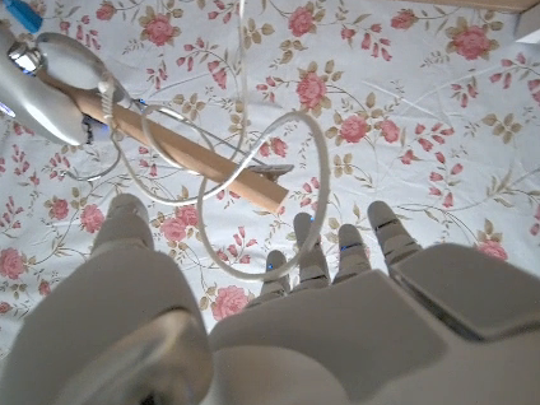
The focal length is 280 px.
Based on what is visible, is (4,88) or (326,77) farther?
(326,77)

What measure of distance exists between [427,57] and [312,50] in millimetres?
207

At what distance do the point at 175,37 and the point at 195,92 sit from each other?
0.11 metres

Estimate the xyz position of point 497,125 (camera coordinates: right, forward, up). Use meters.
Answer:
(0.407, 0.586, 0.126)

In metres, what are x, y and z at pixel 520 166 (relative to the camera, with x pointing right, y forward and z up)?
(0.448, 0.587, 0.057)

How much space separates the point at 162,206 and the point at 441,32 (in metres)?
0.62

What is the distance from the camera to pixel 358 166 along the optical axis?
0.58m

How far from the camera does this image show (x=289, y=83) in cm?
58.0

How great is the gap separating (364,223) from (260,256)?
21.7 centimetres

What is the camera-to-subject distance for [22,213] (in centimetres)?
62.9

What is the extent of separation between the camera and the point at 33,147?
0.61 meters

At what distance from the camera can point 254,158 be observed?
58.0 centimetres

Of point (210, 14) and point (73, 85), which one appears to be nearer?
point (73, 85)

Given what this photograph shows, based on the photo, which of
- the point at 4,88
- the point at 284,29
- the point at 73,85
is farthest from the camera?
the point at 284,29

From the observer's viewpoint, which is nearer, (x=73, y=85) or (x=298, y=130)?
(x=73, y=85)

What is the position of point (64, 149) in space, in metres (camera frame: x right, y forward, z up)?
(-0.480, 0.611, 0.113)

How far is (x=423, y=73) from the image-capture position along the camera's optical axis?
0.58 meters

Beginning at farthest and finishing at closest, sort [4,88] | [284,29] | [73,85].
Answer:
[284,29] > [73,85] > [4,88]

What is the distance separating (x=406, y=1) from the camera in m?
0.57

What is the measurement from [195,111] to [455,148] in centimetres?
50.3

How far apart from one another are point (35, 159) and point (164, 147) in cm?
58.5

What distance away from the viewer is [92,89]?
27.8cm

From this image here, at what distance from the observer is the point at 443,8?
1.899 feet
